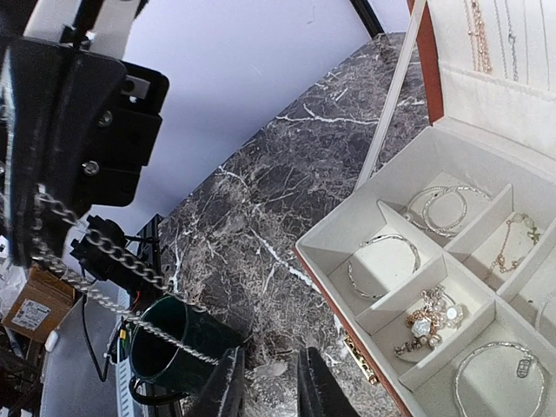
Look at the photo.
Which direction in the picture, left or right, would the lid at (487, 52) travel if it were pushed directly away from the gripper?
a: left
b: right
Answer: b
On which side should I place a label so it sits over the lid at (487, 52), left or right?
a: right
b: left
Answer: a
